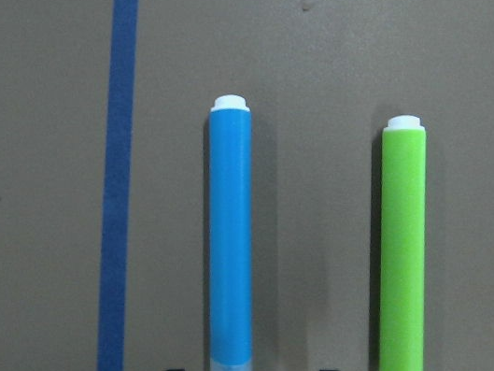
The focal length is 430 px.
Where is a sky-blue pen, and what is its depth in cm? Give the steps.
Location: (231, 242)
Edge pixels: (209, 238), (250, 238)
Apparent span = 250 − 209 = 41 px
True span ≈ 1.5 cm
Depth = focal length × true span ÷ apparent span = 430 × 1.5 ÷ 41 = 15.7 cm
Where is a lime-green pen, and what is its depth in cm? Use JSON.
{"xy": [403, 251], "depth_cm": 15.7}
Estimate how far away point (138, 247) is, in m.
0.17
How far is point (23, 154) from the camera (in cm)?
17.0
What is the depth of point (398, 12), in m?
0.18
